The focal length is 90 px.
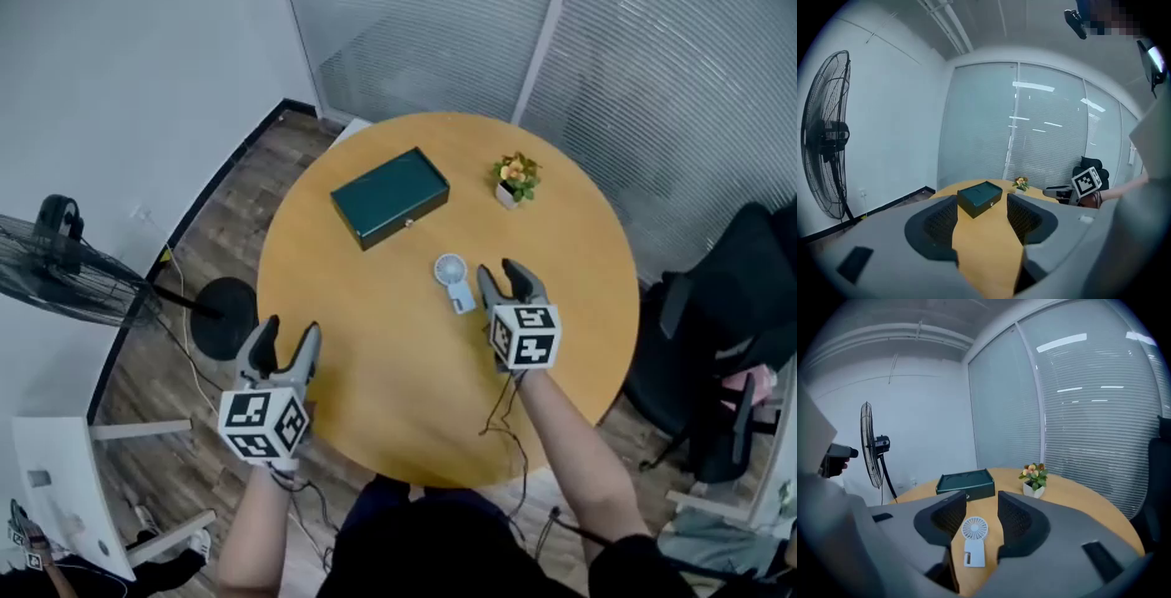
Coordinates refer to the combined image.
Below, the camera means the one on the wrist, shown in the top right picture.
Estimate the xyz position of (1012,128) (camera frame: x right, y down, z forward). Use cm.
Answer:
(37.1, -27.6, 110.1)

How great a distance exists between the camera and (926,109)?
3.914 feet

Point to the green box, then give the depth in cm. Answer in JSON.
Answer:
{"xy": [979, 198], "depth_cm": 42.2}

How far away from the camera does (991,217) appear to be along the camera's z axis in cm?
37.9

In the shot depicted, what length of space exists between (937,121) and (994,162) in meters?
1.21

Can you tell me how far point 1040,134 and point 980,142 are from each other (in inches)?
31.99

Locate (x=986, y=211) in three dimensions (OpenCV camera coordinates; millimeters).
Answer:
(12, 331, 416)

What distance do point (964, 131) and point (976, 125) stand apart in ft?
0.72

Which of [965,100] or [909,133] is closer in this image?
[909,133]

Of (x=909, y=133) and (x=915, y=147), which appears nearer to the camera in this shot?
(x=909, y=133)

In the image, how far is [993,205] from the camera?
47.2 centimetres

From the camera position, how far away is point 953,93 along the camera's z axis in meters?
1.32

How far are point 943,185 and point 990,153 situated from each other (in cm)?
104.2

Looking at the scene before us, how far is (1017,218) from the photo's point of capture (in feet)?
0.29

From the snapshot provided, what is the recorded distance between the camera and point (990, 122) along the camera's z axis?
1.18 meters

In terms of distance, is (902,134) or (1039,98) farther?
(1039,98)

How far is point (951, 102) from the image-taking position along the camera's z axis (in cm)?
133.1

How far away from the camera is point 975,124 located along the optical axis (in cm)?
123.5
